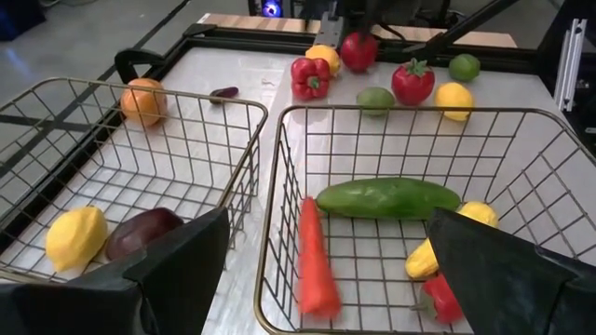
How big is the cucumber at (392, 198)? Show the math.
Real size ≈ 16.4 cm
Endpoints: (317, 198), (459, 198)
Size in the image = 459 - 317 = 142 px
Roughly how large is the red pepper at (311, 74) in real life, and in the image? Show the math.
Real size ≈ 6.5 cm
Endpoints: (311, 60), (311, 99)
Size in the image = 99 - 60 = 39 px
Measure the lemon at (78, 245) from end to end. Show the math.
Real size ≈ 5.9 cm
Endpoints: (68, 211), (84, 265)
Size in the image = √((84 - 68)² + (265 - 211)²) = 56 px
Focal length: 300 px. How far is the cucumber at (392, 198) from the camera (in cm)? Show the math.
Distance from the camera = focal length × real size / size in the image = 300 × 16.4 / 142 = 34.6 cm
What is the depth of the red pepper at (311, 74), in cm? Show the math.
Distance from the camera = focal length × real size / size in the image = 300 × 6.5 / 39 = 50.0 cm
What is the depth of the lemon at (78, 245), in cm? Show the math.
Distance from the camera = focal length × real size / size in the image = 300 × 5.9 / 56 = 31.6 cm
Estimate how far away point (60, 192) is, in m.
0.405
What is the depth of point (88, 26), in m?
2.850
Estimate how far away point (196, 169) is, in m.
0.435
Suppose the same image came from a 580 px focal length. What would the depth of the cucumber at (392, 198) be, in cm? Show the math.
Distance from the camera = focal length × real size / size in the image = 580 × 16.4 / 142 = 67.0 cm
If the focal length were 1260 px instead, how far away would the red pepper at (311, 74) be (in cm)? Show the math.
Distance from the camera = focal length × real size / size in the image = 1260 × 6.5 / 39 = 210.0 cm
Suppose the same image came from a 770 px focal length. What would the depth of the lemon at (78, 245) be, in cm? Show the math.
Distance from the camera = focal length × real size / size in the image = 770 × 5.9 / 56 = 81.1 cm
